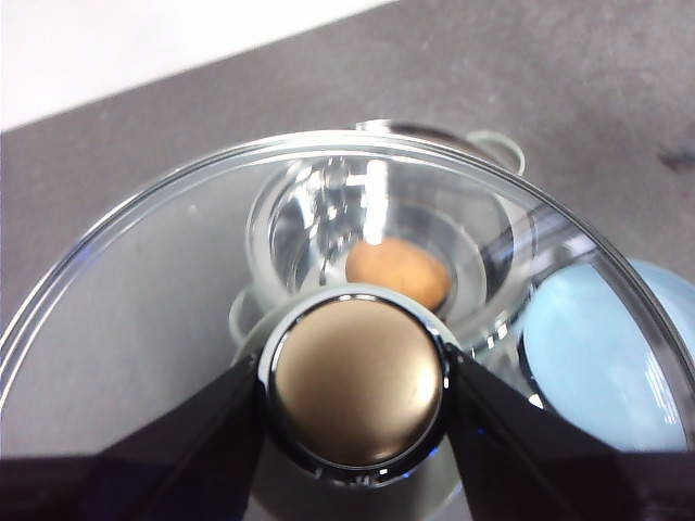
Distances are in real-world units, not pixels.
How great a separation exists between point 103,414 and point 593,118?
0.667m

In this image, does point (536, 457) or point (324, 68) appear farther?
point (324, 68)

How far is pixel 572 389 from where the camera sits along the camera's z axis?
0.453m

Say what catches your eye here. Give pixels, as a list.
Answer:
- clear glass lid (164,283)

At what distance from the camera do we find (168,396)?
18.75 inches

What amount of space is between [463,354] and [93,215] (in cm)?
59.3

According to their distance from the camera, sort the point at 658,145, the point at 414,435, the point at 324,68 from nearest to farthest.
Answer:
the point at 414,435 → the point at 658,145 → the point at 324,68

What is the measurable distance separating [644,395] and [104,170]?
66.0 cm

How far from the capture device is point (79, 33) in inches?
25.23

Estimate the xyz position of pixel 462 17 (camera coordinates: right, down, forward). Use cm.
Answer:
(16.9, -38.7, 78.7)

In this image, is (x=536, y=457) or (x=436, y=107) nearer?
(x=536, y=457)

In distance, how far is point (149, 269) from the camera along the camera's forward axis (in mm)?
563

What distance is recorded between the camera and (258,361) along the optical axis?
0.386 ft

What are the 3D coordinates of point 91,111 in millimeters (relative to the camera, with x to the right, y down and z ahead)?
(-377, -214, 708)

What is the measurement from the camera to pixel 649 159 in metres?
0.610

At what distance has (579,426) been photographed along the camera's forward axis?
433mm

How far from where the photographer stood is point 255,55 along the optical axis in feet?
2.481

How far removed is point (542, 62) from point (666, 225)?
1.001 feet
